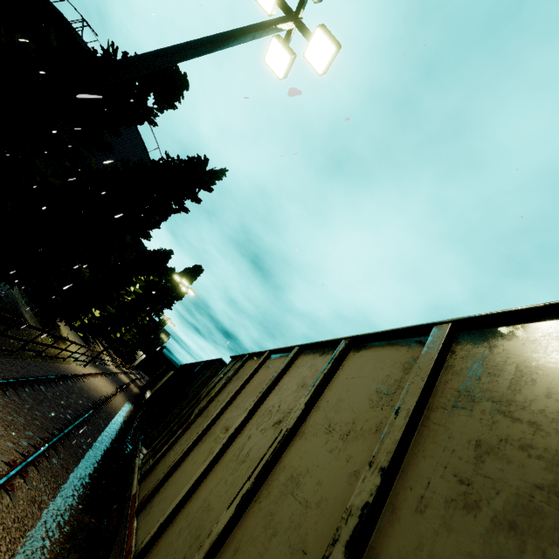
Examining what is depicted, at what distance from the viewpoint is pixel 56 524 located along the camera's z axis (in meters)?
5.14

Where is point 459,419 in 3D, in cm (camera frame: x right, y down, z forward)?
(96, 74, 148)

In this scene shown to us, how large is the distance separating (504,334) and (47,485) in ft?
28.0

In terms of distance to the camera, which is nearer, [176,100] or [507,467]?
[507,467]

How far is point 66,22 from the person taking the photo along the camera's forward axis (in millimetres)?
16328

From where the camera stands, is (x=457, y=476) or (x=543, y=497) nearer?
(x=543, y=497)

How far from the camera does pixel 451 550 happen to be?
109 centimetres

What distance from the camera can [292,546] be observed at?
1.62m

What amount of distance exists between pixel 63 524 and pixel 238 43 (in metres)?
9.80

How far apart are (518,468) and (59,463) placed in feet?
31.1

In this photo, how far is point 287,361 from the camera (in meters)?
3.89

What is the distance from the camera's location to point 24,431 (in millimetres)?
6750

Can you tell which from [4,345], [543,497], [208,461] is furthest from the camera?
[4,345]

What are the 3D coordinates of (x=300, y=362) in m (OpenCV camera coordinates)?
(0.29, 1.11, 3.75)

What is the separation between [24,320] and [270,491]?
1783 cm

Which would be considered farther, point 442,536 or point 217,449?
point 217,449

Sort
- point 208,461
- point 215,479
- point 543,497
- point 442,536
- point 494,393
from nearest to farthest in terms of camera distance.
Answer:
point 543,497 → point 442,536 → point 494,393 → point 215,479 → point 208,461

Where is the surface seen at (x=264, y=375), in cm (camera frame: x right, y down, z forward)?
(-24, 152, 443)

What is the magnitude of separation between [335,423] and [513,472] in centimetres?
123

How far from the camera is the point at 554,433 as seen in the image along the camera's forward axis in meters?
1.14

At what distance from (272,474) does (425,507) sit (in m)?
1.35

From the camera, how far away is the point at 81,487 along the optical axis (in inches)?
270

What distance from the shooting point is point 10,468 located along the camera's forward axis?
5.25m
